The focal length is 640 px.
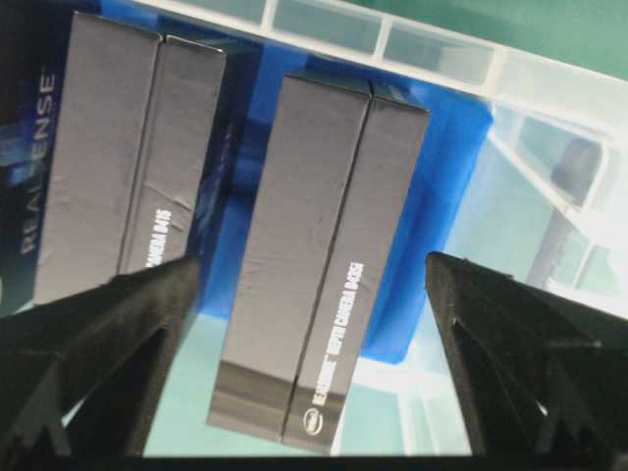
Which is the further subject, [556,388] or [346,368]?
[346,368]

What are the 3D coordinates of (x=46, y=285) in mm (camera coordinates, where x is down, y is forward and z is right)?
(16, 242, -100)

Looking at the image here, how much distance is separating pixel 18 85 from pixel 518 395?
0.215 metres

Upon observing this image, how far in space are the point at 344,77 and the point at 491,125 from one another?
77 millimetres

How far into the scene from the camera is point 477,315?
12.1cm

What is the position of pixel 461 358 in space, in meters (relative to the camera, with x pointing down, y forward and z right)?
(0.024, 0.132, 0.031)

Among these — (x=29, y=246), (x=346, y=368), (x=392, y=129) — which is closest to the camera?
(x=392, y=129)

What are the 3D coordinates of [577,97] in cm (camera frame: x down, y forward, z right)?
(-3.8, 16.7, 7.0)

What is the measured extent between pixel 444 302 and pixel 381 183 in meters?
0.088

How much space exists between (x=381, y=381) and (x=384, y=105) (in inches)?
7.00

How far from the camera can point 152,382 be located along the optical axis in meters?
0.131

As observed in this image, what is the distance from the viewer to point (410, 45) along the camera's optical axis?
0.542ft

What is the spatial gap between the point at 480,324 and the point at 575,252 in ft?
0.263

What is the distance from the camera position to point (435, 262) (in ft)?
0.481

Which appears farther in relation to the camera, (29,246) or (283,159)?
(29,246)

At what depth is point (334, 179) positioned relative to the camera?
0.733ft

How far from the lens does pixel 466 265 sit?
0.454ft

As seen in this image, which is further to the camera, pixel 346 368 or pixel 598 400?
pixel 346 368

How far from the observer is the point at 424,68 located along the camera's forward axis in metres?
0.167

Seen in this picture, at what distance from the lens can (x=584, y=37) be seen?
30.9 centimetres

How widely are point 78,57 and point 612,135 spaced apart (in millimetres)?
170

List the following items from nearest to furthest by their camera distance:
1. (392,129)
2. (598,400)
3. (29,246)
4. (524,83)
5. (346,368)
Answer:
(598,400), (524,83), (392,129), (346,368), (29,246)

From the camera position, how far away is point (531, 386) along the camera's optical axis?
0.099m
